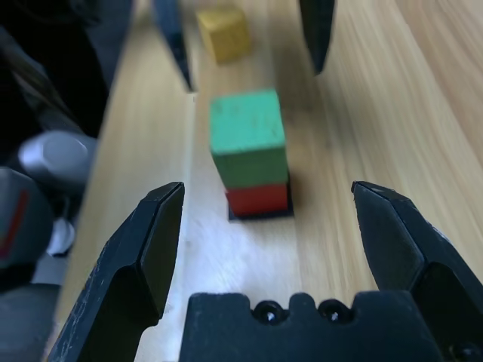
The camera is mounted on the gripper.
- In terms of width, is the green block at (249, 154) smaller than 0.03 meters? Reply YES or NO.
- NO
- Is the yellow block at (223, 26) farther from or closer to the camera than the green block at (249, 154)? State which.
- Farther
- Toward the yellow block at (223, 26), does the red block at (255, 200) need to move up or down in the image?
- Up
